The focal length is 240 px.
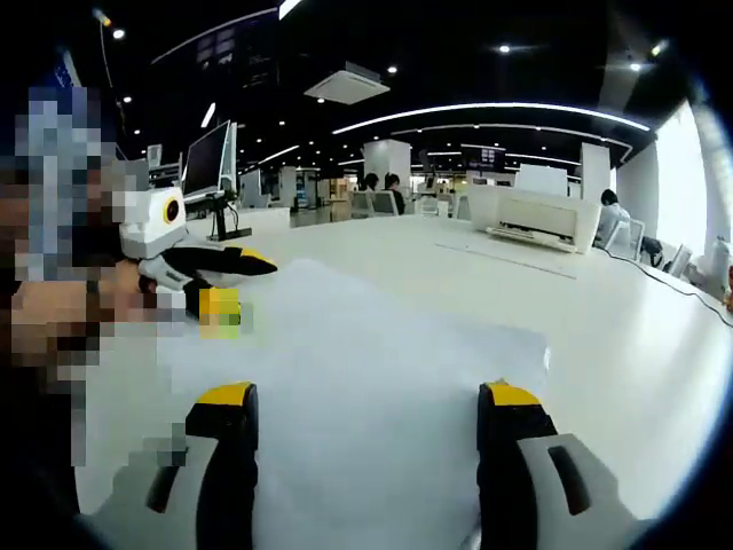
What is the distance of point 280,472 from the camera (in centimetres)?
6.7

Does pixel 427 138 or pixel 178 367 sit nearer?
pixel 178 367

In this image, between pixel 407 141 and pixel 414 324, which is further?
pixel 407 141

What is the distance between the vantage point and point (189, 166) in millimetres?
685

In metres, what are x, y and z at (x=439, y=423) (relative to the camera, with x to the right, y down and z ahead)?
(0.034, 0.068, 0.094)

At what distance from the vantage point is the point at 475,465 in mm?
68

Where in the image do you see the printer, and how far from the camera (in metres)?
(538, 218), 0.551 metres

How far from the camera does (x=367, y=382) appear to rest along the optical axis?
0.124m

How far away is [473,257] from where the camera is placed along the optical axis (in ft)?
1.293

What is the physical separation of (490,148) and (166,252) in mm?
3342

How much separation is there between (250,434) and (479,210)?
75.6 centimetres

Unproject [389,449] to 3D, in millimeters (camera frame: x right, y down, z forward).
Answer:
(10, 72, 82)

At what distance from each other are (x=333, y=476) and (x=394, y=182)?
3415 mm

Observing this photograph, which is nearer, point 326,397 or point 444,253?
point 326,397

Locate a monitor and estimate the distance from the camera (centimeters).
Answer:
(212,160), 59.9 centimeters

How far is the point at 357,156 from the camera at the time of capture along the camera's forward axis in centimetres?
543.0

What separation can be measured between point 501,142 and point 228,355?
649.6 cm

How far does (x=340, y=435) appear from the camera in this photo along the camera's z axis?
0.089 metres

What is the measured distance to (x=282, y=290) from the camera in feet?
0.808

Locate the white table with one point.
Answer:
(619,332)
